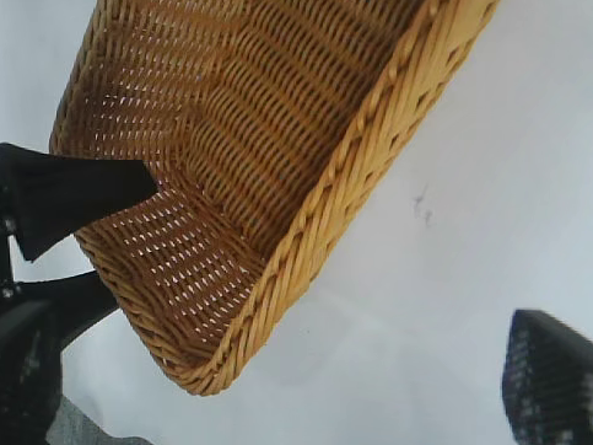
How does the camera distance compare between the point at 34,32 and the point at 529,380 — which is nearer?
the point at 529,380

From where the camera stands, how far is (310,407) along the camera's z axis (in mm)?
369

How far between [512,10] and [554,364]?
0.202 metres

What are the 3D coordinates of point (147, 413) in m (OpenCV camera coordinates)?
(-0.111, 0.143, 0.476)

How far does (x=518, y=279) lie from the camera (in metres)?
0.280

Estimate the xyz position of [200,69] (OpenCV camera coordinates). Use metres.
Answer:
(-0.058, -0.092, 0.368)

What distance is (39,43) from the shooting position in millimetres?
520

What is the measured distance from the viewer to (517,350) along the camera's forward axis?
11.8cm

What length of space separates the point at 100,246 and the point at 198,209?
0.067 meters

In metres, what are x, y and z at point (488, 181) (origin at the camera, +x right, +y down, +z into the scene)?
(0.086, -0.019, 0.283)

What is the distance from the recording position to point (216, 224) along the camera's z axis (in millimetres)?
376

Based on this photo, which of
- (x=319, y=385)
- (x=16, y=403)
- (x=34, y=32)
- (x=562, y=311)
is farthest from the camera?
(x=34, y=32)

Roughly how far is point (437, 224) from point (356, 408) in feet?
0.377

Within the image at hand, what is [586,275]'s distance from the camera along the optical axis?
0.263 metres

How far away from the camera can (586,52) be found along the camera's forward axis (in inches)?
9.84

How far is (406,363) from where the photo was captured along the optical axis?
32.3 cm

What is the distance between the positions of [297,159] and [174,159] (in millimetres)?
97

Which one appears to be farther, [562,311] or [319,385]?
[319,385]

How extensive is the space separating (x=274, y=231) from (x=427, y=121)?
113 mm

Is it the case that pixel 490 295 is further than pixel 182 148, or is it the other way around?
pixel 182 148

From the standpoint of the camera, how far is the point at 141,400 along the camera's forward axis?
480 millimetres

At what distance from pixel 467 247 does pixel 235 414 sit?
0.662 ft

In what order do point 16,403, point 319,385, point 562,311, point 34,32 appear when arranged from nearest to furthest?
point 16,403 → point 562,311 → point 319,385 → point 34,32
